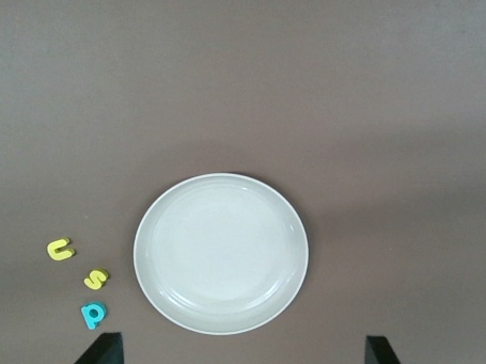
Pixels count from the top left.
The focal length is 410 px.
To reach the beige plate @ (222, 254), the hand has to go left.
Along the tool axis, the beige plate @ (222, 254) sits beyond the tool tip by 326 mm.
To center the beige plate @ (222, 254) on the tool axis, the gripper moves 48 mm to the left and 49 mm down.
